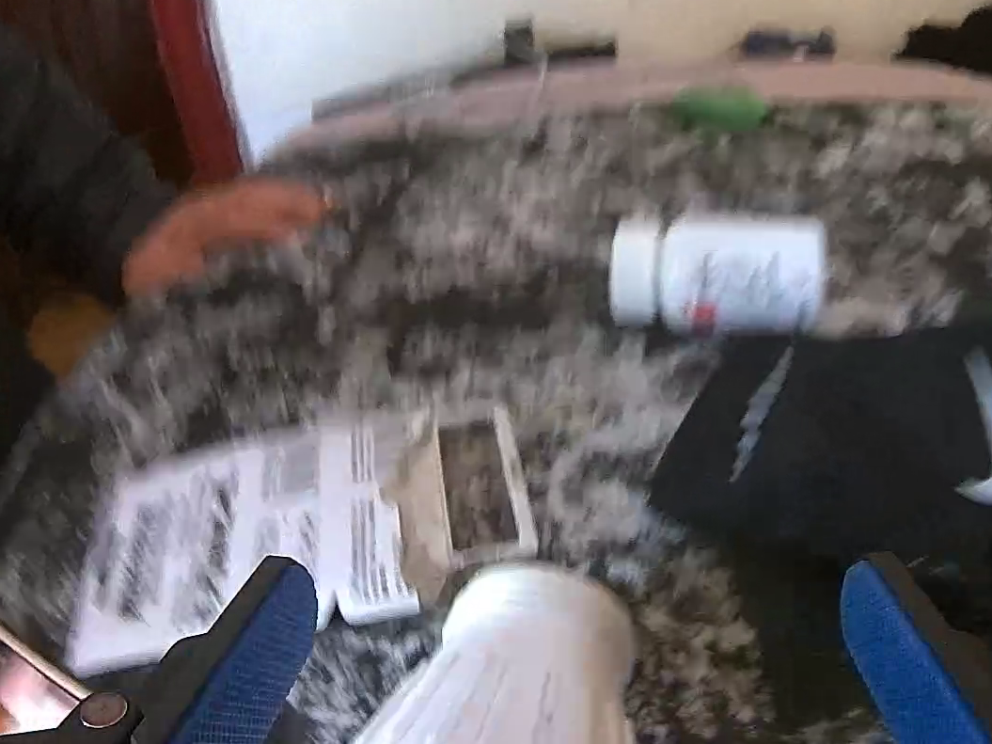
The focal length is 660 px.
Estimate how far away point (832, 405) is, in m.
0.193
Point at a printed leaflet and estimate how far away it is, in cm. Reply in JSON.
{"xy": [245, 534], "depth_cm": 17.9}
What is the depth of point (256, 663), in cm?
8.2
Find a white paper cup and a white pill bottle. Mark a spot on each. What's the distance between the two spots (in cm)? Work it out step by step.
White paper cup: at (502, 729), depth ≈ 9.7 cm
White pill bottle: at (718, 275), depth ≈ 23.7 cm
Offset in the image plane ≈ 11.2 cm
Depth offset = 23.7 - 9.7 = 14.0 cm
Distance = √(offset in the image plane² + depth offset²) = √(11.2² + 14.0²) = 17.9 cm
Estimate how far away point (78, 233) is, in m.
0.356
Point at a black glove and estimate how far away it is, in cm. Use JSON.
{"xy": [939, 458], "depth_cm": 16.3}
